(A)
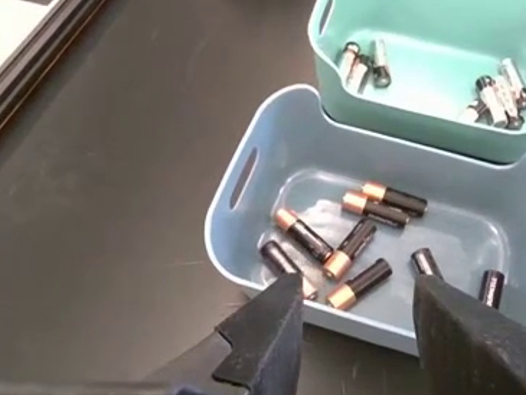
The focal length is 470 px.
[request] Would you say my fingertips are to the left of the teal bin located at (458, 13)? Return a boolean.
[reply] True
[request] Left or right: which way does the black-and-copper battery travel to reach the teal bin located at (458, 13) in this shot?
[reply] right
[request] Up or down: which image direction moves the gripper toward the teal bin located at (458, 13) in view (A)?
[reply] up
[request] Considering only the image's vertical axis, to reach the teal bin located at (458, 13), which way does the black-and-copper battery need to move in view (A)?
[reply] up
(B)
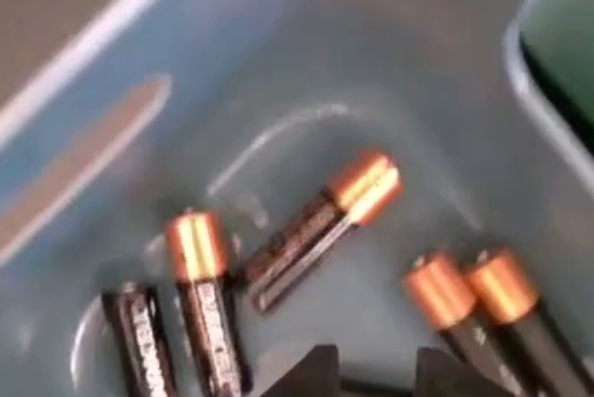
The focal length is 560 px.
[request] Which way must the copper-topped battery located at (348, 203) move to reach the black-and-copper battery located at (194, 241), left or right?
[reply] left
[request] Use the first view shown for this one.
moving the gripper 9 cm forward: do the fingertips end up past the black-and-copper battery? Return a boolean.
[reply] False
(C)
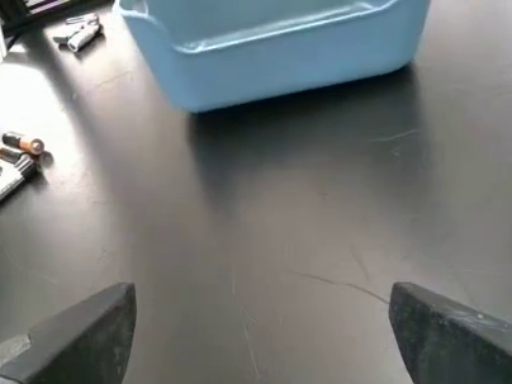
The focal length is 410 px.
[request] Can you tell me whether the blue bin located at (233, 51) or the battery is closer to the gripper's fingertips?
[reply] blue bin
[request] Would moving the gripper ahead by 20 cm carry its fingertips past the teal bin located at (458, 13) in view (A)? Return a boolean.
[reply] False
